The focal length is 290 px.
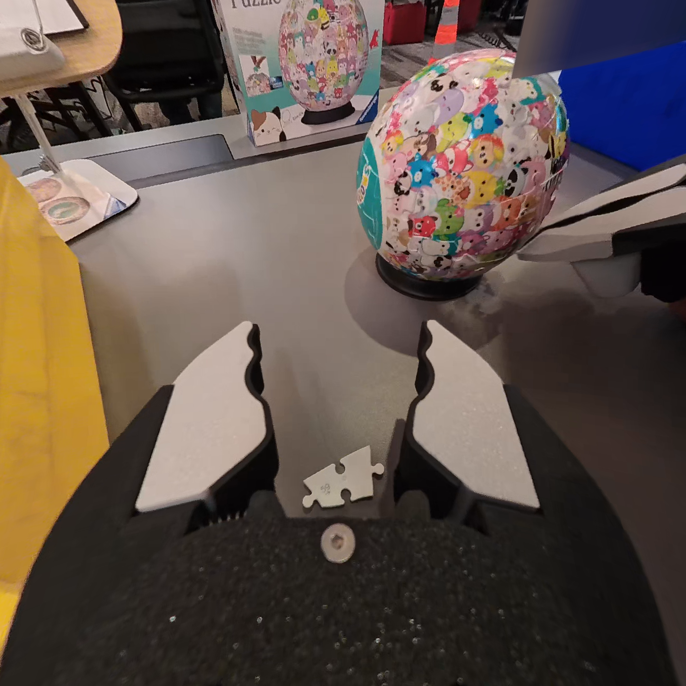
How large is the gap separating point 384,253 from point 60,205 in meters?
0.354

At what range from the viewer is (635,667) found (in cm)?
4.0

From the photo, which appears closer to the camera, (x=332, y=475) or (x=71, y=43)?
(x=332, y=475)

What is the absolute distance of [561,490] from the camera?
0.061 metres

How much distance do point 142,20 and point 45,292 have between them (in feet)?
5.351

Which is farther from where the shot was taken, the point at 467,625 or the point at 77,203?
the point at 77,203

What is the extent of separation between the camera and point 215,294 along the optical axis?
0.792 feet

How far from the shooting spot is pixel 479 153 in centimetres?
13.8

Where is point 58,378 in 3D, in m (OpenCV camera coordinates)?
(-0.146, 0.018, 0.148)

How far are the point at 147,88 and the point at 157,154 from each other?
1.436 m

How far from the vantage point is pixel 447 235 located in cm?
16.1

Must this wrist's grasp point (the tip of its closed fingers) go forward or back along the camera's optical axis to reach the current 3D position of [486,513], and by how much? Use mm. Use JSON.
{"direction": "back", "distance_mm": 86}

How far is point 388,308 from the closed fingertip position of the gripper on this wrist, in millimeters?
95

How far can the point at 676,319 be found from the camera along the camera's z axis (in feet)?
0.702

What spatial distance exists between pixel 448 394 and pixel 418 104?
0.489ft

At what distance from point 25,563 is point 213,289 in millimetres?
194

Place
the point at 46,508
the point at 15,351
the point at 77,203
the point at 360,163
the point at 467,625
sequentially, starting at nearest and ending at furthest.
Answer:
the point at 467,625 → the point at 46,508 → the point at 15,351 → the point at 360,163 → the point at 77,203

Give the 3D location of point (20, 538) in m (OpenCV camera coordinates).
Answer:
(-0.101, 0.061, 0.090)

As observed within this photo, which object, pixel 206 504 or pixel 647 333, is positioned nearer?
pixel 206 504

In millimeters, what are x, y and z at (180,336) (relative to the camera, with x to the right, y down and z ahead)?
(-122, -5, 217)

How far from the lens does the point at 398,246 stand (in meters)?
0.181

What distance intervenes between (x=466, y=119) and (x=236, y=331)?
144mm

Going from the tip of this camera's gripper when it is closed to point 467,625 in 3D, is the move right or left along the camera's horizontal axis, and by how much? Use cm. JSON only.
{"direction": "right", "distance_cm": 1.9}

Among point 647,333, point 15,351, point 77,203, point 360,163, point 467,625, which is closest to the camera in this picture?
point 467,625

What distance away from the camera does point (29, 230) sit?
0.192 meters

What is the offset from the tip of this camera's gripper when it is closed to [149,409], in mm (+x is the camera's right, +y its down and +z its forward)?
(-52, 28, -64)

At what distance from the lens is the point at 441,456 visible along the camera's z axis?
0.221 ft
